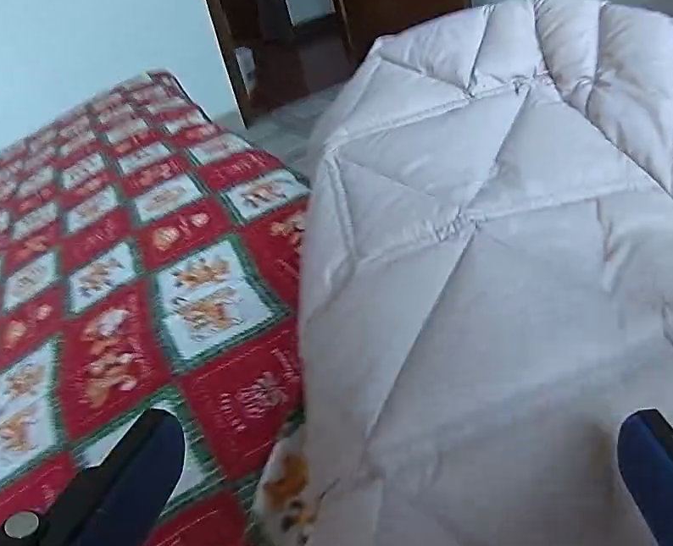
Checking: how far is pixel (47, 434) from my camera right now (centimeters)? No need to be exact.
~31 centimeters
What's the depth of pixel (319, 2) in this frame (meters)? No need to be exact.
~3.59 meters
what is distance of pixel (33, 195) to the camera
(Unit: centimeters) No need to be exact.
~72 centimeters
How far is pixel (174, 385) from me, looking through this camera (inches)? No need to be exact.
~13 inches
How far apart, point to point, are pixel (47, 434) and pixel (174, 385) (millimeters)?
~106 millimeters
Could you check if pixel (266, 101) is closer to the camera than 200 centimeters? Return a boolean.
False
